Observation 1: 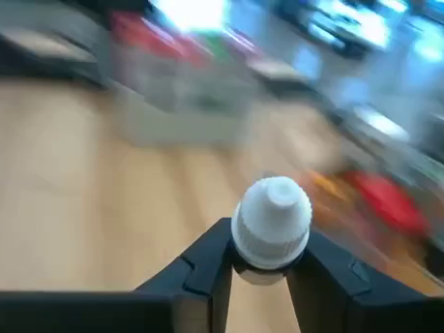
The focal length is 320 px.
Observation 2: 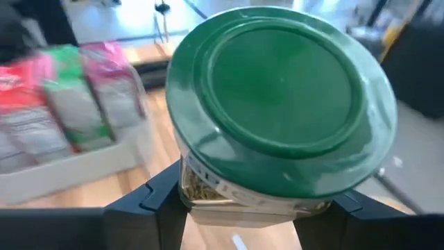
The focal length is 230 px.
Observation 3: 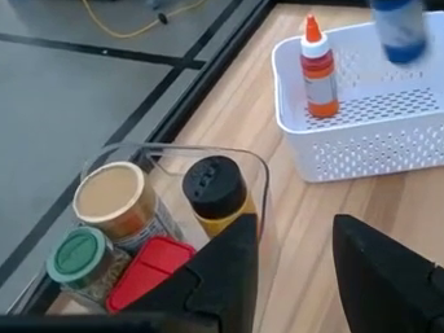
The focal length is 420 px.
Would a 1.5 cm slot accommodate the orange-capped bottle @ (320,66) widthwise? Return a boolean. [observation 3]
False
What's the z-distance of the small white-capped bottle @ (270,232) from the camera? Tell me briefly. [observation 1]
It's 7.6 cm away.
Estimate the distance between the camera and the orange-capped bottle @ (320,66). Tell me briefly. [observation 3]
Somewhere near 43.0 cm.
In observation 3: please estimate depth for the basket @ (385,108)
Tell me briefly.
The camera is 47.3 cm from the basket @ (385,108).
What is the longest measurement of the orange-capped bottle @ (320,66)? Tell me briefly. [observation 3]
11.4 cm end to end.
